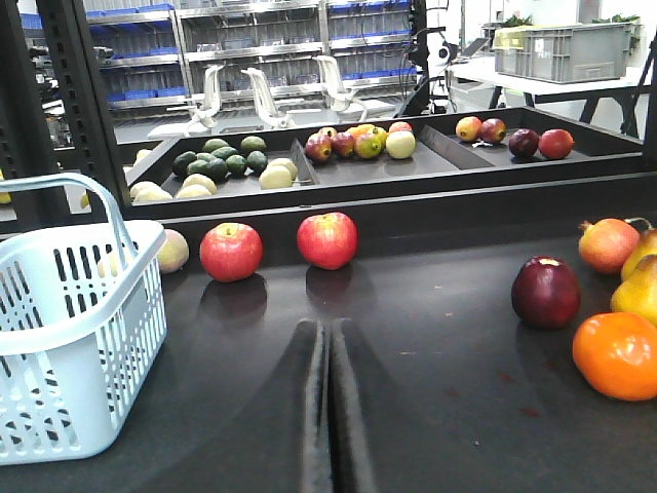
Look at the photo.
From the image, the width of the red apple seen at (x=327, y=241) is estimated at 3.7 in.
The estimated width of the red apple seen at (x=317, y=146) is 2.9 in.
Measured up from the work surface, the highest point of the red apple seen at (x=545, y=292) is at 3.1 in.
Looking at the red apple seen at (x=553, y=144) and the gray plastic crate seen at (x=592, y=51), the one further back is the gray plastic crate.
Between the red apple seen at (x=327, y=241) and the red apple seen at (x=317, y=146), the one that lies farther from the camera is the red apple seen at (x=317, y=146).
